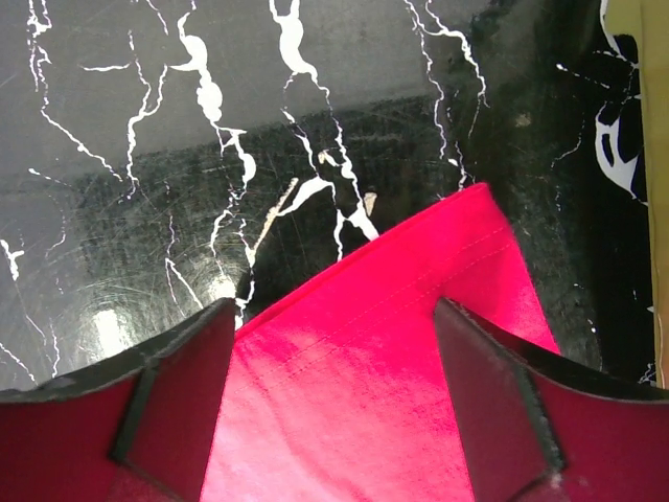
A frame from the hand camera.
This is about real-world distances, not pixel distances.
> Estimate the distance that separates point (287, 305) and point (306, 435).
Roughly 5.6 centimetres.
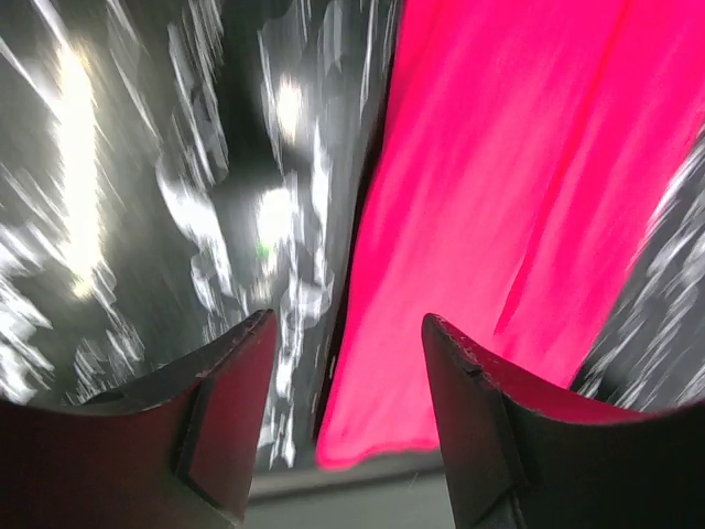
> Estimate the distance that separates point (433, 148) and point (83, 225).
Roughly 16.7 centimetres.
